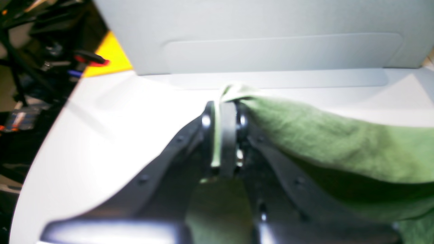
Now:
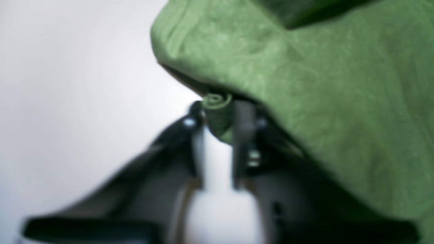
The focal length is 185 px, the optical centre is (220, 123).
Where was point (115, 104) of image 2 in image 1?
out of view
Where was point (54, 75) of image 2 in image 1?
out of view
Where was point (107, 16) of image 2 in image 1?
out of view
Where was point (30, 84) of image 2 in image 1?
out of view
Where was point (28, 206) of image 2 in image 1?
out of view
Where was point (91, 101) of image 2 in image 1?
out of view
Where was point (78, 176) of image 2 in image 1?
out of view
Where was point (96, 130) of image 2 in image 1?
out of view
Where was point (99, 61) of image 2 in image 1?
out of view
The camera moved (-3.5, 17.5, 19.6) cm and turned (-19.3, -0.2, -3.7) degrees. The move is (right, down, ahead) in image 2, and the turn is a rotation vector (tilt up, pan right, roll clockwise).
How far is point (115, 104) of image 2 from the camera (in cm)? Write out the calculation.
Match in image 1: out of view, so can't triangulate
Estimated depth ~ 12.1 cm
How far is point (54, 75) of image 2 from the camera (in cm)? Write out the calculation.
Match in image 1: out of view, so can't triangulate
Estimated depth ~ 13.1 cm
